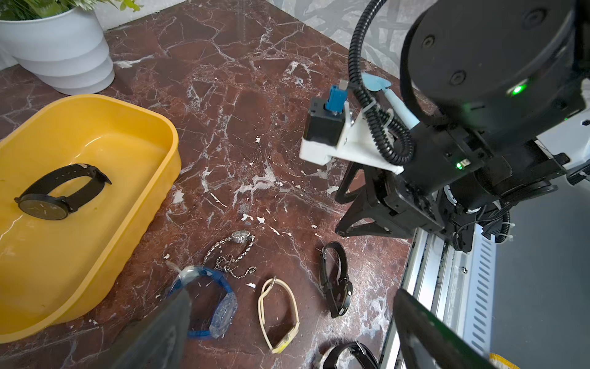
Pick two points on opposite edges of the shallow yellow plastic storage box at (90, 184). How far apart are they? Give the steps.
Physical span ≈ 24.6 cm
Opposite edges: (90, 94), (90, 310)
Span in the image = 310 − 94 = 216 px
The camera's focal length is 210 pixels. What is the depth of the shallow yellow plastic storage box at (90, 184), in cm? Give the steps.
Distance from the camera = focal length × physical span ÷ span in the image = 210 × 24.6 ÷ 216 = 23.9 cm
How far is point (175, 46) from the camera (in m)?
0.45
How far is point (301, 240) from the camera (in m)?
0.31
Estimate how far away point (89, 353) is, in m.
0.21
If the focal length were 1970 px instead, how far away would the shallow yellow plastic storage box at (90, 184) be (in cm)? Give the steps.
Distance from the camera = focal length × physical span ÷ span in the image = 1970 × 24.6 ÷ 216 = 224.4 cm
